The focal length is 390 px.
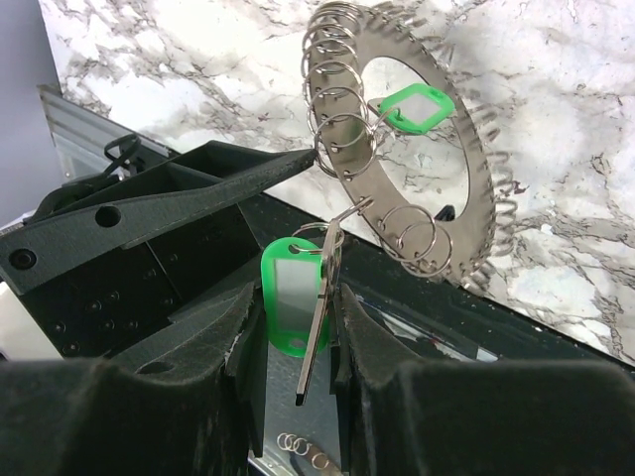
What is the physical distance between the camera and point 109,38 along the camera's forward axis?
428 mm

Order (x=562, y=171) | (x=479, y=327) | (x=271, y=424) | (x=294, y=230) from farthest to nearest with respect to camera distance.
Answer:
1. (x=271, y=424)
2. (x=294, y=230)
3. (x=479, y=327)
4. (x=562, y=171)

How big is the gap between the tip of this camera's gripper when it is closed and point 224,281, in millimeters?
51

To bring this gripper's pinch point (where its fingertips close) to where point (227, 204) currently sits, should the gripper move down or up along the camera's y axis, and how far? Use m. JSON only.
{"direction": "up", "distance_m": 0.033}

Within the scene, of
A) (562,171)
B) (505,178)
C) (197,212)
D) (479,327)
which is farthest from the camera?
(479,327)

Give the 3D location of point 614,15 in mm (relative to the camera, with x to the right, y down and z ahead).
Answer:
(149, -114, 196)

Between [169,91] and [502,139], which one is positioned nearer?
[502,139]

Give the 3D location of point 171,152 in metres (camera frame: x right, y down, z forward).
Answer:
(-0.176, -0.105, 0.457)

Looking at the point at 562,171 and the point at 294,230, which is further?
the point at 294,230

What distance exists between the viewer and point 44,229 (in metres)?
0.139

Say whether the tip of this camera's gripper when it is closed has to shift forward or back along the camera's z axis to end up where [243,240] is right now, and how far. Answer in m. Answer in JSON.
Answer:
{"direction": "forward", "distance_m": 0.055}

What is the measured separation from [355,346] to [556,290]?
24.7 centimetres

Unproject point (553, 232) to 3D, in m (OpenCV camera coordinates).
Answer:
(0.155, -0.005, 0.258)

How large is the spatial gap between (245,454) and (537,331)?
0.279 meters

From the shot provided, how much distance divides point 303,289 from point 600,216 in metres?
0.215

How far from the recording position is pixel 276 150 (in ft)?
1.193

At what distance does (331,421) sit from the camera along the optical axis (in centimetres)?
51.7

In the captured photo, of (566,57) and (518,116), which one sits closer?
(566,57)

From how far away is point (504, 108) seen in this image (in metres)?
0.242

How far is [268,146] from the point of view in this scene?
1.201ft

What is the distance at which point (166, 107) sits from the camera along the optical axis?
42.5 centimetres

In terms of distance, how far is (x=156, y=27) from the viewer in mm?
380

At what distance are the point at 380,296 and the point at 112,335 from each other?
25.1 centimetres

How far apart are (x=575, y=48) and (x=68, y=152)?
0.662 m

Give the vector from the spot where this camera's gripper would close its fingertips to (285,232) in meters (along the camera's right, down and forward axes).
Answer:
(-0.031, -0.028, 0.257)

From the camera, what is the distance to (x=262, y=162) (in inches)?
6.34
